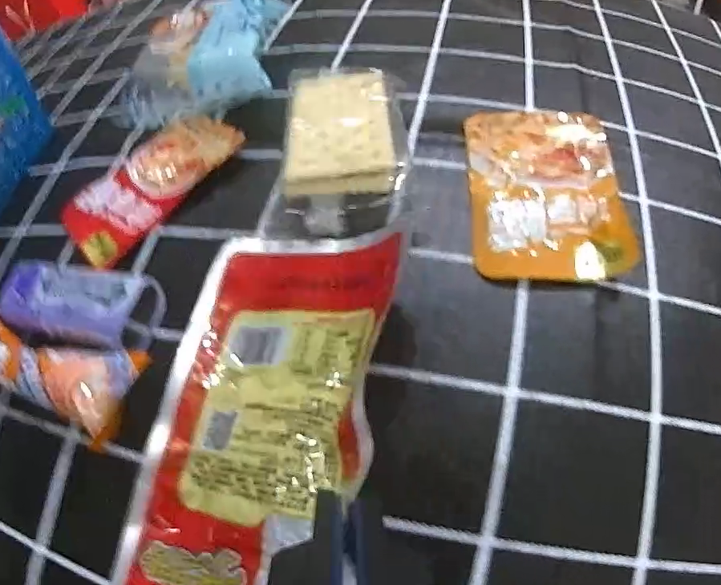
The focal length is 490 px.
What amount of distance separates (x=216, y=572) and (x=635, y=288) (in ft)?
0.57

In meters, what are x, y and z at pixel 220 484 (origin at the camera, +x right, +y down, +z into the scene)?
(-0.043, 0.058, 0.139)

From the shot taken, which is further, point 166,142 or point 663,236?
point 166,142

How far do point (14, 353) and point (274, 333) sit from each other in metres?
0.10

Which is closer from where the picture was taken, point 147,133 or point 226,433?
point 226,433

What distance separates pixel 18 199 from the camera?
0.807 ft

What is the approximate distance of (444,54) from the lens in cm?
24.8

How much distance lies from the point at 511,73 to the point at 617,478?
0.20m

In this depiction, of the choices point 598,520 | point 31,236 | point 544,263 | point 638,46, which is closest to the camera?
point 598,520

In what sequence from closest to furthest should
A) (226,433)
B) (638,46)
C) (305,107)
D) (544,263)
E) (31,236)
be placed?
(226,433), (544,263), (305,107), (31,236), (638,46)

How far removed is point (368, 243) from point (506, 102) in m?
0.11

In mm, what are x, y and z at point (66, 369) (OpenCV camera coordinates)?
(-103, 23, 149)

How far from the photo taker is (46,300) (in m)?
0.17

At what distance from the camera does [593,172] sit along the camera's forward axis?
0.619 feet

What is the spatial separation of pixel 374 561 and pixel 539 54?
10.42 inches

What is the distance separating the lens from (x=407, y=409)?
0.15 metres

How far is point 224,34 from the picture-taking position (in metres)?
0.23

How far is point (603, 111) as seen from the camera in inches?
8.41

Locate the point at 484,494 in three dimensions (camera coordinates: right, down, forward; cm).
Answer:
(3.7, 5.9, 13.4)

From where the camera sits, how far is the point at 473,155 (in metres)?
0.20

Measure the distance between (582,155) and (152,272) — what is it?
0.623ft

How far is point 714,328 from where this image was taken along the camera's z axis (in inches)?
5.91

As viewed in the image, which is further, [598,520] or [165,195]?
[165,195]
